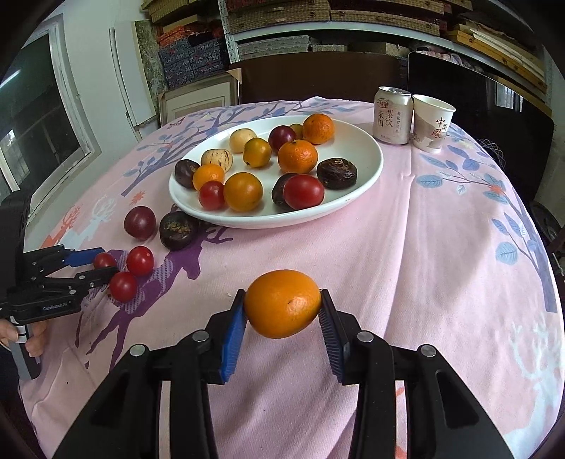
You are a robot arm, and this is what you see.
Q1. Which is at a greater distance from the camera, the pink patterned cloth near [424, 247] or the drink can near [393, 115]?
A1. The drink can.

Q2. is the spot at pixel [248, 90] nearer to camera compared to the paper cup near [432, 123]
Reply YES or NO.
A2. NO.

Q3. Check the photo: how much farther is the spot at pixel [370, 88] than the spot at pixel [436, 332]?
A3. 0.672 m.

